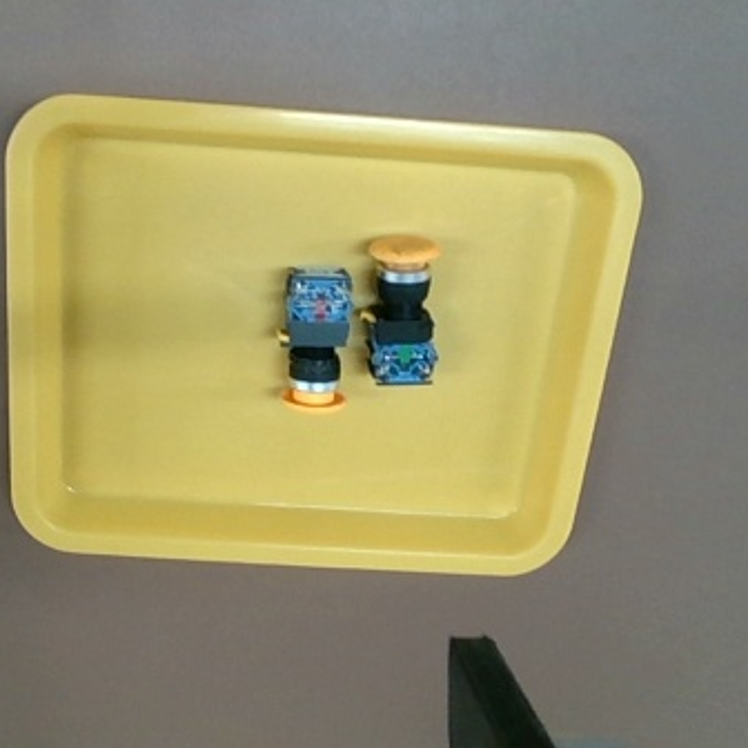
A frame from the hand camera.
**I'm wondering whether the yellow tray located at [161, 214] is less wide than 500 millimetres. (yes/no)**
yes

